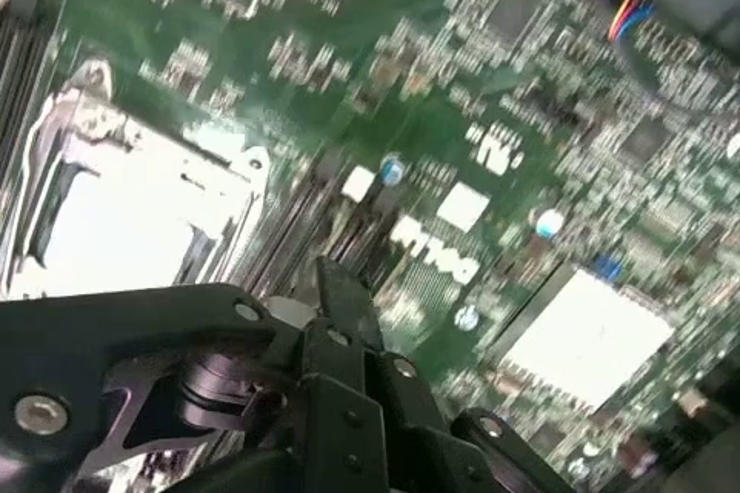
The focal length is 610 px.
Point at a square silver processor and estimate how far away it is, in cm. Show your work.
Location: (582, 338)
Endpoints: (544, 385), (622, 293)
Span in the image = √((622 - 544)² + (385 - 293)²) = 121 px
Actual span ≈ 4.2 cm
Distance from the camera = focal length · actual span / span in the image = 610 · 4.2 / 121 = 21.2 cm
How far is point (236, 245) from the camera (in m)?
0.210
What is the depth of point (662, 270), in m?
0.209
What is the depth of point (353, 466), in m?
0.084
